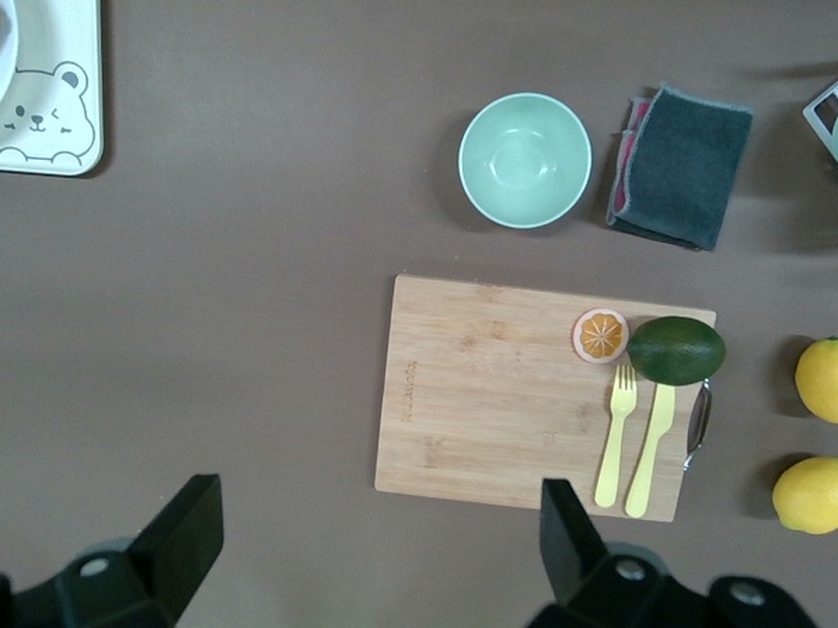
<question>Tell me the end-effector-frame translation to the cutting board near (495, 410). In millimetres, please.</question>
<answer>Shift 91mm right, 109mm down and 397mm forward.</answer>
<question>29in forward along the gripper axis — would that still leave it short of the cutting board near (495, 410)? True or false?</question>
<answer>False.</answer>
